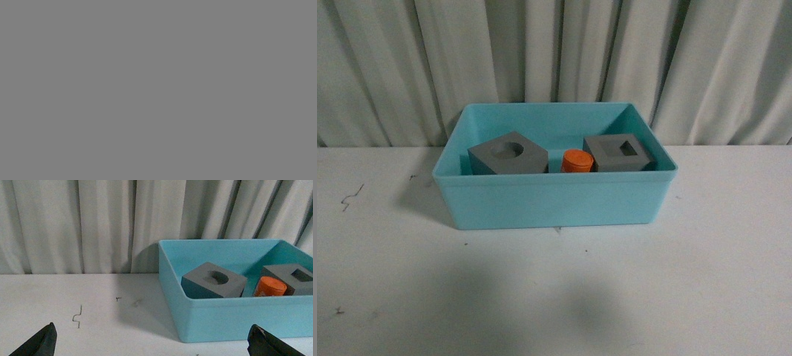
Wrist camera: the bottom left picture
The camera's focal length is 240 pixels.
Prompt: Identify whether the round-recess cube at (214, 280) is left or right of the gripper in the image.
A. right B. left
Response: A

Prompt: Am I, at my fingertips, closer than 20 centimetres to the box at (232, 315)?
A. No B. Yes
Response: A

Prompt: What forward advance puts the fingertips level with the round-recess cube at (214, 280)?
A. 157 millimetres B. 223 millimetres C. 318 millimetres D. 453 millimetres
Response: C

